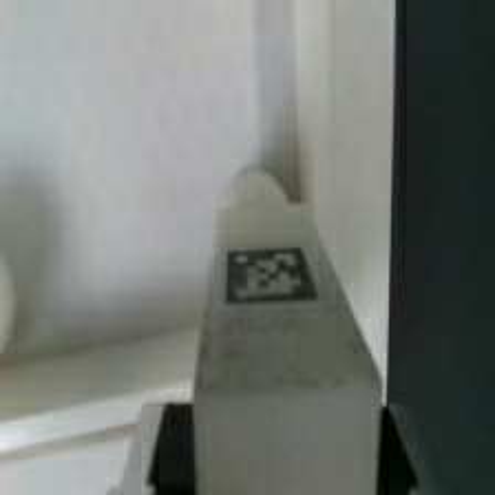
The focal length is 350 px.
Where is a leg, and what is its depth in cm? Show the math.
Position in the image: (275, 332)
Opposite edges: (202, 332), (361, 332)
Apparent size = 361 - 202 = 159 px
Actual size ≈ 3.2 cm
Distance from the camera = focal length * actual size / apparent size = 350 * 3.2 / 159 = 7.0 cm
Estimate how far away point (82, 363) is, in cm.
14.2
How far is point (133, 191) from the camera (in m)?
0.138
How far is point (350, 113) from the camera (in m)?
0.114
